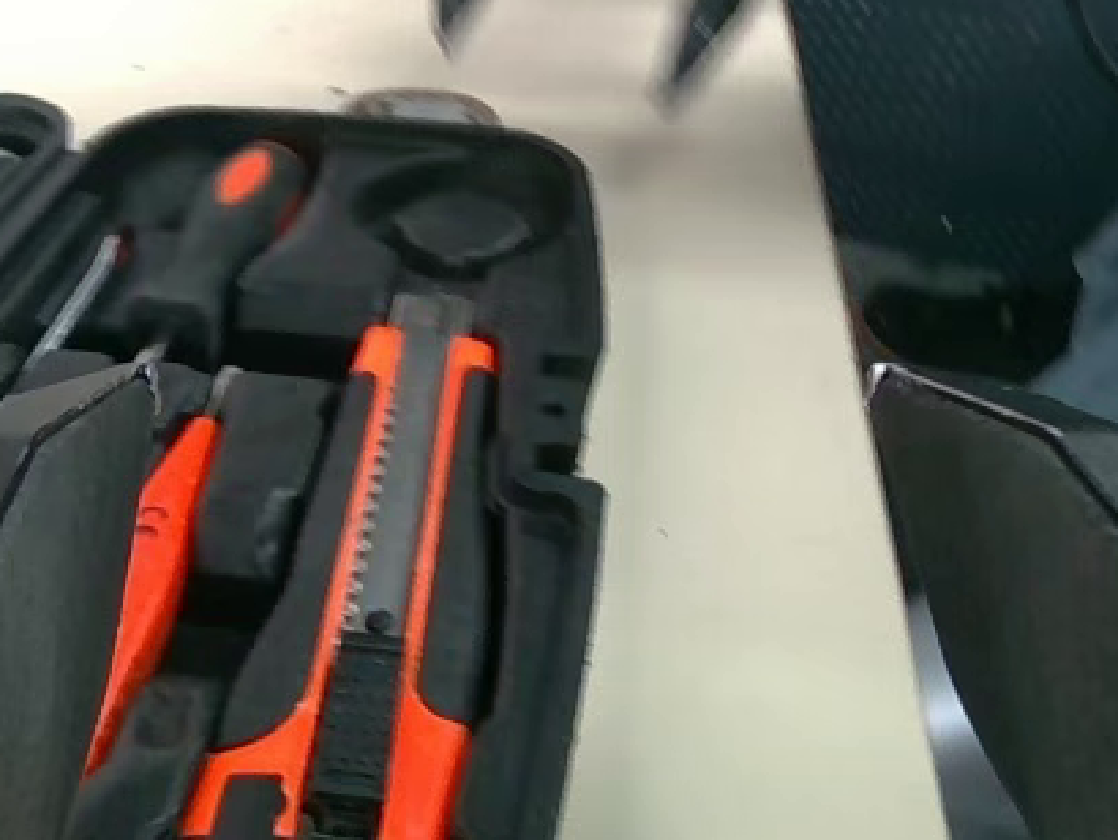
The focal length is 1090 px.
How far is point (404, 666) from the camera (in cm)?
17.5
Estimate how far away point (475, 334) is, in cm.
24.5
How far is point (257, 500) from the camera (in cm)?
20.0
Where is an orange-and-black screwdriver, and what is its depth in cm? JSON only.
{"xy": [314, 827], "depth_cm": 15.8}
